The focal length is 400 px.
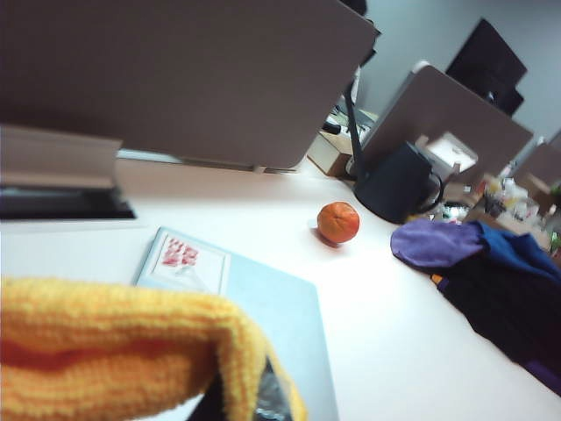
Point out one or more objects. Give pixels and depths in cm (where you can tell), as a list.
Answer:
- yellow rag [115,352]: 8.9 cm
- black kettle [399,184]: 97.8 cm
- laptop [255,317]
- orange fruit [339,222]: 71.4 cm

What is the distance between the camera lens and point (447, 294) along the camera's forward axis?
32.01 inches

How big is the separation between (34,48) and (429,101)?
33.03 inches

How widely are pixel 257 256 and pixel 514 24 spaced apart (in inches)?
146.12

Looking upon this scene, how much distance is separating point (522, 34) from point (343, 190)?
3210 millimetres

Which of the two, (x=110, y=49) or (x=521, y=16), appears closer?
(x=110, y=49)

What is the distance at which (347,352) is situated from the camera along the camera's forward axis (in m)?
0.52

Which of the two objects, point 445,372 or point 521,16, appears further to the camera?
point 521,16

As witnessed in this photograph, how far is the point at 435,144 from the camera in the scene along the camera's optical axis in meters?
1.07

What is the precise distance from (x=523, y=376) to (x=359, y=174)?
55.0 centimetres

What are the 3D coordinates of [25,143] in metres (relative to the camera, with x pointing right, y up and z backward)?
(-0.310, 0.081, -0.473)

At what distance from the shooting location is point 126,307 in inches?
3.61

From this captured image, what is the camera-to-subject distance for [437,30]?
3.60 metres

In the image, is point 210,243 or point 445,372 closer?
point 210,243

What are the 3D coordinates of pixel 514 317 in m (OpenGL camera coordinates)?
(0.424, -0.198, -0.750)

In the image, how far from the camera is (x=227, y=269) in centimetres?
50.3

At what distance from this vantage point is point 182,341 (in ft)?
0.30

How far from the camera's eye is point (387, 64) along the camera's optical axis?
12.483 ft
